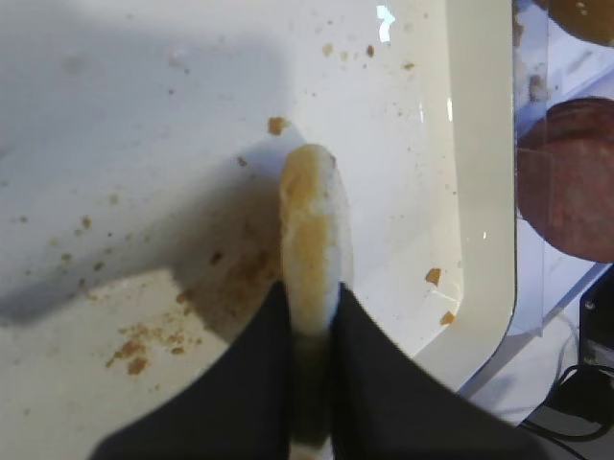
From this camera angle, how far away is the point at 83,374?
13.5 cm

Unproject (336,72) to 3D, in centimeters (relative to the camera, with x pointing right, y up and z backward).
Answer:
(1.0, 4.7, -16.3)

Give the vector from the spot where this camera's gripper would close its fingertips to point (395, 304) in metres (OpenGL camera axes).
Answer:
(0.040, -0.017, -0.099)

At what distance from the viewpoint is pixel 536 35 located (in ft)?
0.637

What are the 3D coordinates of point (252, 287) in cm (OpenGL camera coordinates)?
(-1.9, -2.8, -16.4)

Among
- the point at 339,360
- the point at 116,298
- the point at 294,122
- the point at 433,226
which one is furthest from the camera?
the point at 433,226

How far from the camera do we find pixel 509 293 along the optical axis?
0.241 m

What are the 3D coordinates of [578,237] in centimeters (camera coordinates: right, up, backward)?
(12.8, -1.4, -22.5)

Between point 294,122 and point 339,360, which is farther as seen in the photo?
point 294,122

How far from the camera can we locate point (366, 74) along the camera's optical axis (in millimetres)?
172

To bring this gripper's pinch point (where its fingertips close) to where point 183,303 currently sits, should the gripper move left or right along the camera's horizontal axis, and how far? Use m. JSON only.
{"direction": "left", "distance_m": 0.040}

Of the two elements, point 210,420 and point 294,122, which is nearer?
point 210,420

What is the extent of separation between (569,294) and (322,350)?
1.404 feet

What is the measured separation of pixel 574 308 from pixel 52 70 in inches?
18.74

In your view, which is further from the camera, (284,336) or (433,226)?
(433,226)

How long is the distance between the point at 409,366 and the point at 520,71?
16.2cm

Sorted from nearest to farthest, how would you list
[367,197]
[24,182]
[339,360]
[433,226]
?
[339,360] < [24,182] < [367,197] < [433,226]

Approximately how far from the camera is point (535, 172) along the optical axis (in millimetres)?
225

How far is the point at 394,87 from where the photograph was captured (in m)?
0.183

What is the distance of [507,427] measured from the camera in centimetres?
5.8

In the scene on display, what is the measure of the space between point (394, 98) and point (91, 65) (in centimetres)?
11.1

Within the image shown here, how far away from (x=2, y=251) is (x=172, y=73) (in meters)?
0.062

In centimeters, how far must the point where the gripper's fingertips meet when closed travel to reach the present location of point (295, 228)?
3.2

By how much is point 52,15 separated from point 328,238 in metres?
0.081

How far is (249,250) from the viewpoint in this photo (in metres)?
0.160

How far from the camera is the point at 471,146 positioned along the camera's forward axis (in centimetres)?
21.3

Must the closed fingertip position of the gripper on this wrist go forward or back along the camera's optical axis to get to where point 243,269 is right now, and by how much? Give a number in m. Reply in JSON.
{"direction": "forward", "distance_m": 0.039}
